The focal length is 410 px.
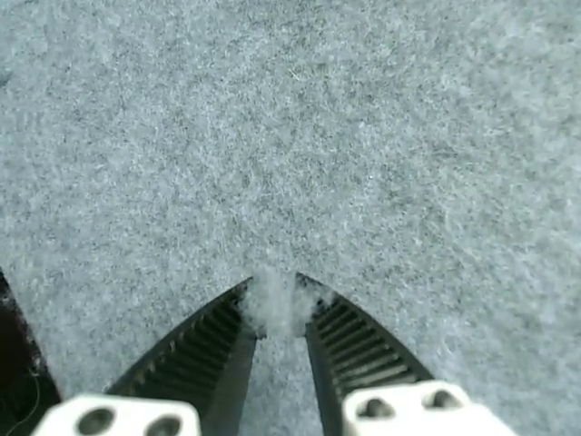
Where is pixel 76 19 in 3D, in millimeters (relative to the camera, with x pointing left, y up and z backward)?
(95, 88, -183)

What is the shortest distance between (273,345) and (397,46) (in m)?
0.113

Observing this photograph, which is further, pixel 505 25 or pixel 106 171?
pixel 106 171

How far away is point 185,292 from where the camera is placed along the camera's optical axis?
14.9 centimetres

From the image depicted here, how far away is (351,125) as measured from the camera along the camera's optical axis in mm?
145

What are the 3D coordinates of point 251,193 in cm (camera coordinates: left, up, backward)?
(1.4, 0.9, -14.9)

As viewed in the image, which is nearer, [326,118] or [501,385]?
[501,385]

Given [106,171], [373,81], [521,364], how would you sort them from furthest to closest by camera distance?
[106,171] > [373,81] > [521,364]

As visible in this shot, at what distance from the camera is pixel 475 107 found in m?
0.136

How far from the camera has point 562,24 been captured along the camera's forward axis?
13.4 cm

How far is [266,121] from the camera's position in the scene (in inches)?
6.02

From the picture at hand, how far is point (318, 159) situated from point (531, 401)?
0.325 feet

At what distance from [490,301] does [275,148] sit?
88mm

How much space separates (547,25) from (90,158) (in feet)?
0.573

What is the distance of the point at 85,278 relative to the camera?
0.160 meters

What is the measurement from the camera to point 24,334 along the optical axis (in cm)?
16.1

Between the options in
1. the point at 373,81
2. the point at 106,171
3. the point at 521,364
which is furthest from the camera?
the point at 106,171

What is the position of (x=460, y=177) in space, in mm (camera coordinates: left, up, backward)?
(-55, 13, -134)

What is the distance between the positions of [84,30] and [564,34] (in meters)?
0.187

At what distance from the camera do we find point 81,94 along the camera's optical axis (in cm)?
17.5

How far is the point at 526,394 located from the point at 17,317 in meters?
0.183

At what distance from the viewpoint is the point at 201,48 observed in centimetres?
16.5
